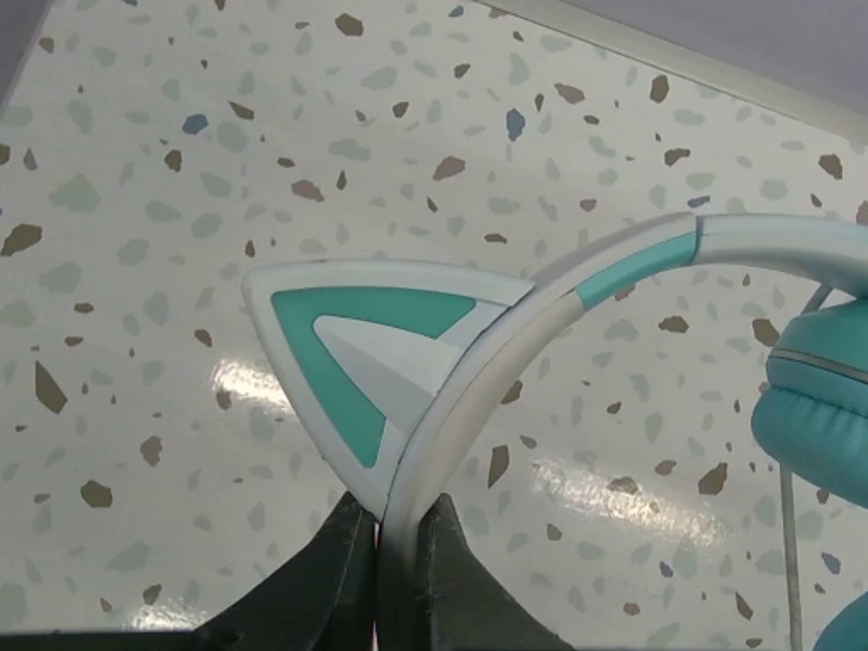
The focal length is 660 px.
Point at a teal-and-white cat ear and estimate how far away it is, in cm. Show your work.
Pixel: (366, 337)
Edge pixels: (259, 270), (439, 389)
Size in pixels = √((439 - 259)² + (389 - 270)²) = 216 px
True size ≈ 3.7 cm
Distance = focal length × true size / size in pixels = 660 × 3.7 / 216 = 11.3 cm
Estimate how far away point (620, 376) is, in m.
0.413
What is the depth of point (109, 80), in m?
0.404
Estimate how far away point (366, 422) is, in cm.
12.0
